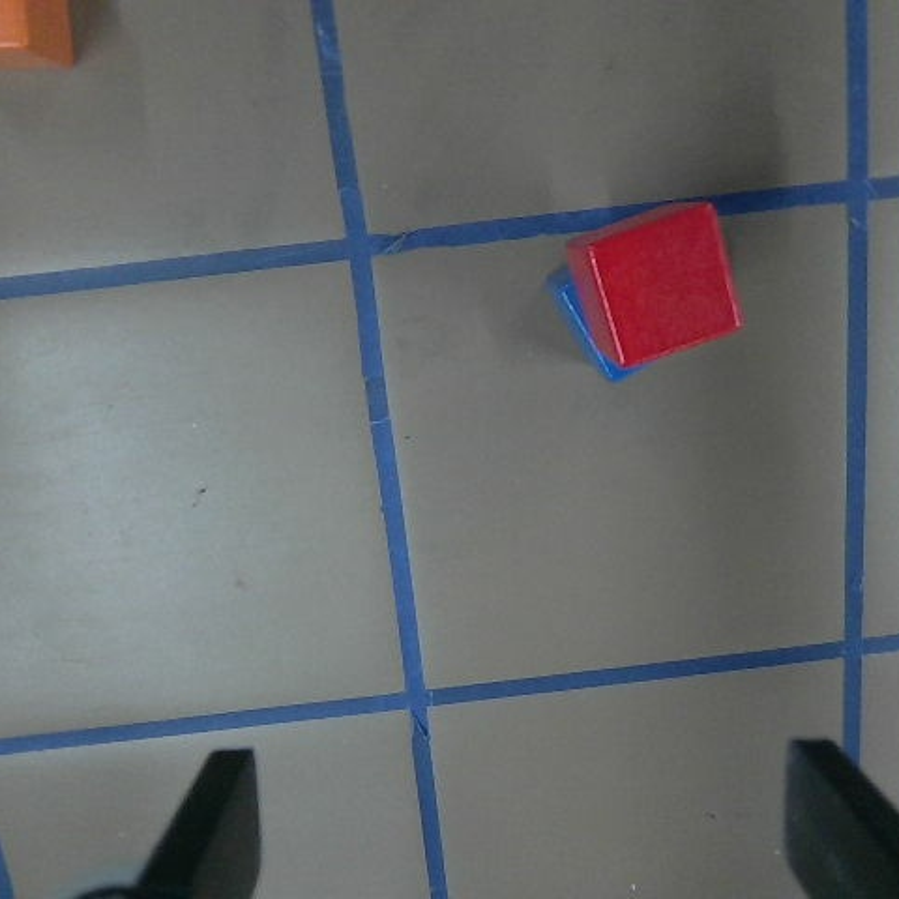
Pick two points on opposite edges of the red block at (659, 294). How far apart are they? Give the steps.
True size: about 5.2 cm
Endpoints: (634, 218), (678, 349)
Size in the image = sqrt((678 - 634)^2 + (349 - 218)^2) = 138 px
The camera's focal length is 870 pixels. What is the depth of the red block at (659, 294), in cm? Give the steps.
Distance = focal length * true size / size in the image = 870 * 5.2 / 138 = 32.8 cm
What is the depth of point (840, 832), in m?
0.12
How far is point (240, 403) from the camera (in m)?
0.43
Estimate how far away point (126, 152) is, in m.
0.40
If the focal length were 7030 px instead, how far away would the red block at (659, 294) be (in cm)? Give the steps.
Distance = focal length * true size / size in the image = 7030 * 5.2 / 138 = 264.9 cm
